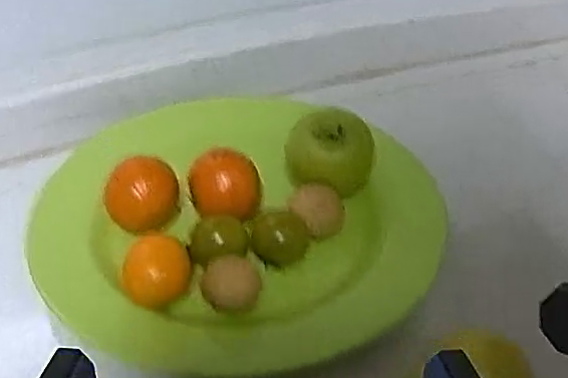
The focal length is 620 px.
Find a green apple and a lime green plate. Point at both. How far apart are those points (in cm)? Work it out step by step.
Green apple: pixel (329, 142), depth: about 32.2 cm
Lime green plate: pixel (363, 279), depth: about 29.1 cm
Gap in the image plane: about 6.9 cm
Depth gap = 32.2 - 29.1 = 3.1 cm
Straight-line distance = sqrt(gap in the image plane^2 + depth gap^2) = sqrt(6.9^2 + 3.1^2) = 7.6 cm
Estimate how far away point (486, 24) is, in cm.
49.7
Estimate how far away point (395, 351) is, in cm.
27.0
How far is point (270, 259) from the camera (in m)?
0.300
